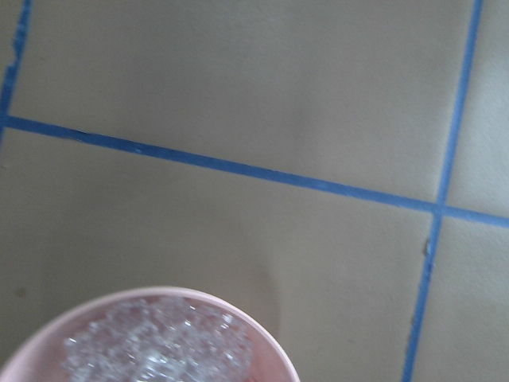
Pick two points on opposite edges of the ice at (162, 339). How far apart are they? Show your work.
True size: about 13.4 cm
Edge pixels: (66, 339), (248, 339)
Size in pixels = 248 - 66 = 182 px
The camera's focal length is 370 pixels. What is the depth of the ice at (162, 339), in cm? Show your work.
Distance from the camera = focal length * true size / size in pixels = 370 * 13.4 / 182 = 27.2 cm
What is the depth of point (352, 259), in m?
0.347
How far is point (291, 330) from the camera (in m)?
0.338
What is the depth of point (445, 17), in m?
0.362
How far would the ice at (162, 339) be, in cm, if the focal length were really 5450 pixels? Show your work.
Distance from the camera = focal length * true size / size in pixels = 5450 * 13.4 / 182 = 401.3 cm
